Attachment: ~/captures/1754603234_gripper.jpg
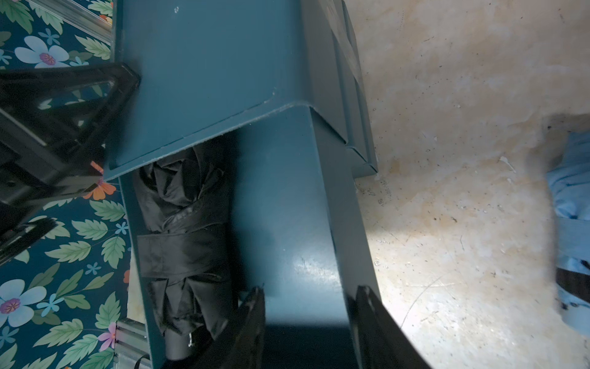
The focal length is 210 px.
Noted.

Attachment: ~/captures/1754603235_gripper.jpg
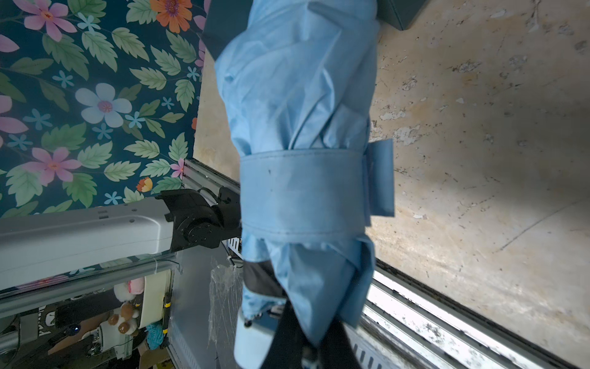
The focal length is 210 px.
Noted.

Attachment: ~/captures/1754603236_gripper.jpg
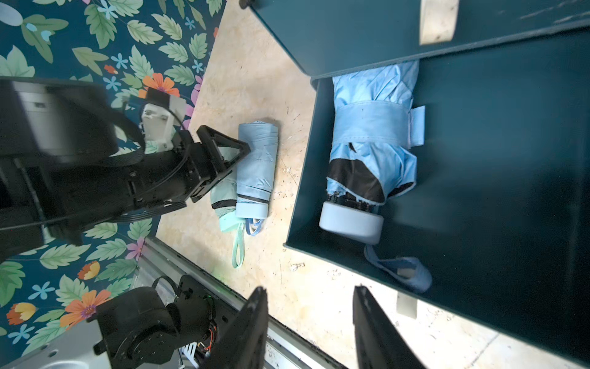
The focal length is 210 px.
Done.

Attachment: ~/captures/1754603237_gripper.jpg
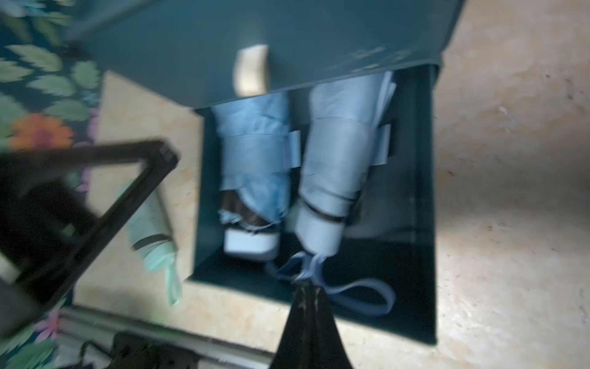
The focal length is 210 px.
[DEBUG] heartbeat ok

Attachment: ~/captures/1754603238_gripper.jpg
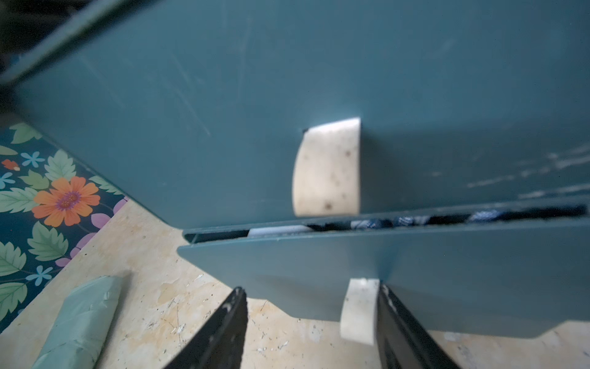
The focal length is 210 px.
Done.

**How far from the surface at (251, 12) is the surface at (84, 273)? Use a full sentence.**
From the surface at (84, 273) to the surface at (251, 12) it is 55.3 cm.

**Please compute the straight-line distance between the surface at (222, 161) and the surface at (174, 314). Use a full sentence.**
The vector from the surface at (222, 161) to the surface at (174, 314) has a length of 28.2 cm.

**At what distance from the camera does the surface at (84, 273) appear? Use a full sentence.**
Seen from the camera, the surface at (84, 273) lies at a depth of 38.1 cm.

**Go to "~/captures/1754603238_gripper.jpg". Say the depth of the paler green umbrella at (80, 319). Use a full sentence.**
Seen from the camera, the paler green umbrella at (80, 319) lies at a depth of 25.3 cm.

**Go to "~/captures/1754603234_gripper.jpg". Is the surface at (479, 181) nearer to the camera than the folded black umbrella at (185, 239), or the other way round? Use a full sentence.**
Of the folded black umbrella at (185, 239) and the surface at (479, 181), the lower depth value goes to the folded black umbrella at (185, 239).

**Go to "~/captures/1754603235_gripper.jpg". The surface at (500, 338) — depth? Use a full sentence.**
The camera's distance to the surface at (500, 338) comes out to 19.3 cm.

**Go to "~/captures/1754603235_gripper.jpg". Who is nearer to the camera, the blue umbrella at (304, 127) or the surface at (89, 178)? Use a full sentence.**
Checking the blue umbrella at (304, 127) against the surface at (89, 178), the one with less depth is the blue umbrella at (304, 127).

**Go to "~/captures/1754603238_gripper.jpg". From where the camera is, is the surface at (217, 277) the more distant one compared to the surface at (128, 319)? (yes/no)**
No.

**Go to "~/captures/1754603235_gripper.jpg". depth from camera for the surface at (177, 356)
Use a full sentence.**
The surface at (177, 356) appears at a camera distance of 62.8 cm.

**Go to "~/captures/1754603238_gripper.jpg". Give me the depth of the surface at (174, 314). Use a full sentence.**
In camera coordinates, the surface at (174, 314) has a depth of 25.6 cm.

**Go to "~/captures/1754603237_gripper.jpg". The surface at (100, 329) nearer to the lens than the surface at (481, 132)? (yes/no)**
No.

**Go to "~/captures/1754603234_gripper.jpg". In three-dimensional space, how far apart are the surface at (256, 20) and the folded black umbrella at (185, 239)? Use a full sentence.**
The real-world distance between the surface at (256, 20) and the folded black umbrella at (185, 239) is approximately 13.6 cm.

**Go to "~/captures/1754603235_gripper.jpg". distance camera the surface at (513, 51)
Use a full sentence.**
The camera is separated from the surface at (513, 51) by 18.8 cm.

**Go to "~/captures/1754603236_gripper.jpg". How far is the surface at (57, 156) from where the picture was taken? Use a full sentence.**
The estimated depth of the surface at (57, 156) from the camera is 16.0 cm.

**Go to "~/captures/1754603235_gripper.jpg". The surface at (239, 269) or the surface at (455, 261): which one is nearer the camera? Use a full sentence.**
Weighing the surface at (239, 269) against the surface at (455, 261) for camera distance, the nearer is the surface at (455, 261).

